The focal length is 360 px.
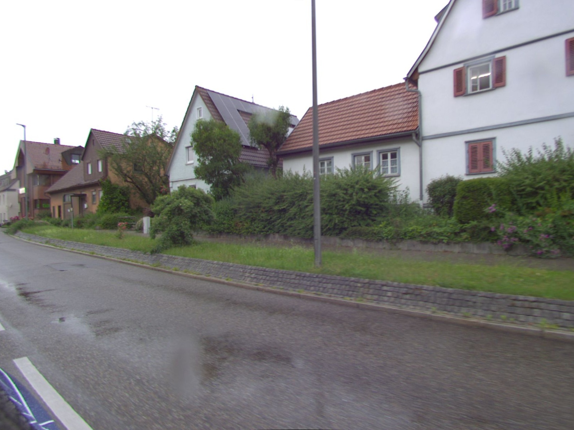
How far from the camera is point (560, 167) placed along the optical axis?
8782mm

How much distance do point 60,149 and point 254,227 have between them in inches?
1891

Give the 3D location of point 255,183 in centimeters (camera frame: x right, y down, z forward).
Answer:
(-148, -145, 1690)

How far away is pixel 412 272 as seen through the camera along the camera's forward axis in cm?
647

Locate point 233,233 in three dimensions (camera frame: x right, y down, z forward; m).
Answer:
(-2.28, 0.78, 15.53)

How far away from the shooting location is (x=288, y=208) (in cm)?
1328

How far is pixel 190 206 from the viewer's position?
38.2ft

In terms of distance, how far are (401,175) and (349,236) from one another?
391 centimetres

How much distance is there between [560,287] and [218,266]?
21.9 feet

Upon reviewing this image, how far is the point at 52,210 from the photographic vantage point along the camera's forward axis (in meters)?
41.6

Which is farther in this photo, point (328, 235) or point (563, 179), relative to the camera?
point (328, 235)

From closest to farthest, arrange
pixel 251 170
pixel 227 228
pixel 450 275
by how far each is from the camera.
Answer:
pixel 450 275 → pixel 227 228 → pixel 251 170

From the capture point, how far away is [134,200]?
110 ft

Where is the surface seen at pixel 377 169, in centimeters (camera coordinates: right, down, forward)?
(312, -152, 1215)

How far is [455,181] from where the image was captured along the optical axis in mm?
11319

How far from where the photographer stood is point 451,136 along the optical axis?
482 inches

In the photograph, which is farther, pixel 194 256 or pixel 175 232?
pixel 175 232

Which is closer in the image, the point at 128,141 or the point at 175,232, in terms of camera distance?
the point at 175,232

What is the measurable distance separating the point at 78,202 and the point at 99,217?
677cm

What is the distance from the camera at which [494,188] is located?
880 cm

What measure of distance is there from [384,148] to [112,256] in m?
10.8

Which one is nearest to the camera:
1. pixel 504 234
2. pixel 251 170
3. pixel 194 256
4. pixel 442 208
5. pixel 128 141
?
pixel 504 234

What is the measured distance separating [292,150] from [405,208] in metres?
7.07
